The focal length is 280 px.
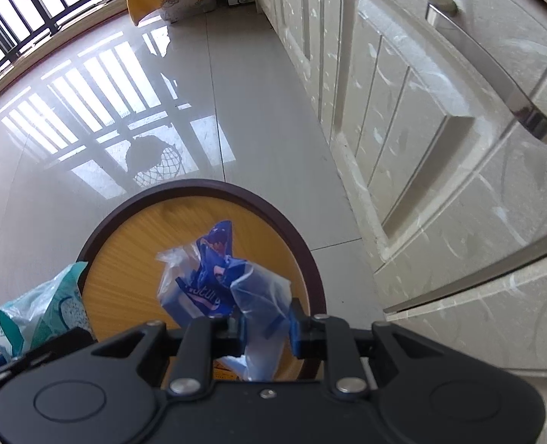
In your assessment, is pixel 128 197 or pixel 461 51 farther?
pixel 128 197

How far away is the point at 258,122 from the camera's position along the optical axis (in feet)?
2.02

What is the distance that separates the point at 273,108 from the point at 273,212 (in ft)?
1.55

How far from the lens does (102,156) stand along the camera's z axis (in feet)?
2.11

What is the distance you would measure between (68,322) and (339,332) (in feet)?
0.47

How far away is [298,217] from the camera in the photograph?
1.682 ft

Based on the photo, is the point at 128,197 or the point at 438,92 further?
the point at 128,197

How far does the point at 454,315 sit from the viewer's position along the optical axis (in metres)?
0.18

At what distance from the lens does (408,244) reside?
0.826 feet

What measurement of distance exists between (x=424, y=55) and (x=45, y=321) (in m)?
0.28

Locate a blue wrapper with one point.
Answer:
[219, 287]

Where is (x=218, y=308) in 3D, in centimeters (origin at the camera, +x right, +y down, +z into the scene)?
(-2.8, 4.4, 13.8)

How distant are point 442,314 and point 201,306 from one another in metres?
0.19

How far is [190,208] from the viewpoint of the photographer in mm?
279

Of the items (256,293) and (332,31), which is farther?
(332,31)

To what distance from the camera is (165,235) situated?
0.997 ft

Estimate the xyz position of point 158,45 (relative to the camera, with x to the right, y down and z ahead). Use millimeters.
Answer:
(-422, -665, 843)

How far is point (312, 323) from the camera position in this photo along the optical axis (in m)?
0.10
